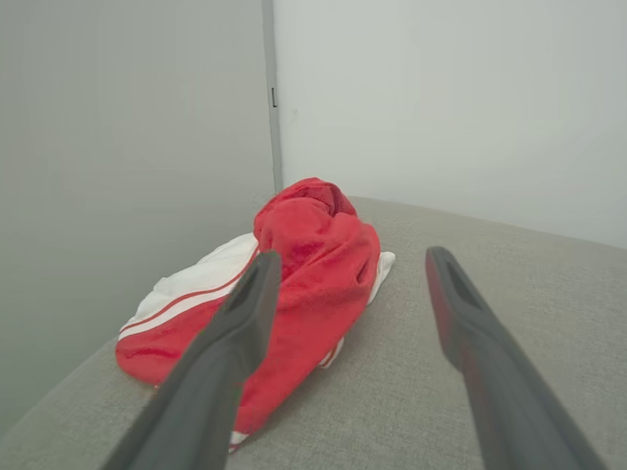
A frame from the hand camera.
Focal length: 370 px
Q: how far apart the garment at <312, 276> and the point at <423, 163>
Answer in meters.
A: They're about 0.489 m apart.
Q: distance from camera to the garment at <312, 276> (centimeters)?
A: It's 25.2 cm away.
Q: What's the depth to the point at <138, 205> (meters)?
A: It's roughly 0.546 m from the lens.
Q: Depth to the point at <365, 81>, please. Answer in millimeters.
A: Estimated at 658 mm.
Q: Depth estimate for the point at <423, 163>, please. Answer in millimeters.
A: Its depth is about 666 mm.
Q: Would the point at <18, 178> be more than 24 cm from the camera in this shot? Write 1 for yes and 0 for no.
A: 1
